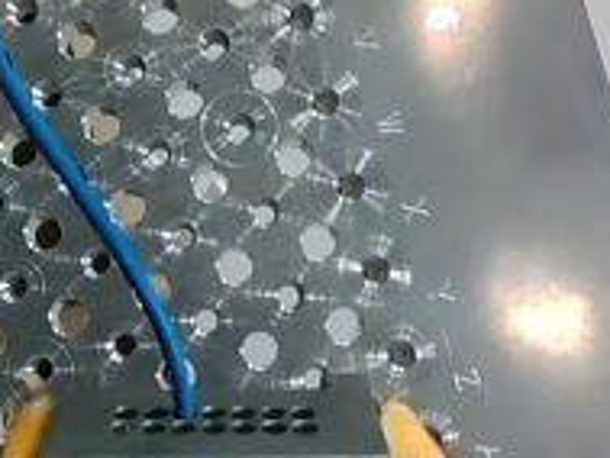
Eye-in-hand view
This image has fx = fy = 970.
Operator: What's the as-the-crow-flies distance from the spot at pixel (498, 114) to the spot at pixel (33, 301) in m? Just the number.
Robot: 0.113
Operator: What's the as-the-crow-flies distance from the spot at pixel (175, 256) to the spot at pixel (243, 291) in m? Just the number.
Robot: 0.017
Operator: What's the as-the-crow-flies distance from the spot at pixel (317, 237) to the spot at pixel (195, 272) in m? Just the number.
Robot: 0.029
Operator: Depth reading at the spot at pixel (498, 114) in m? Just the number.
Robot: 0.228
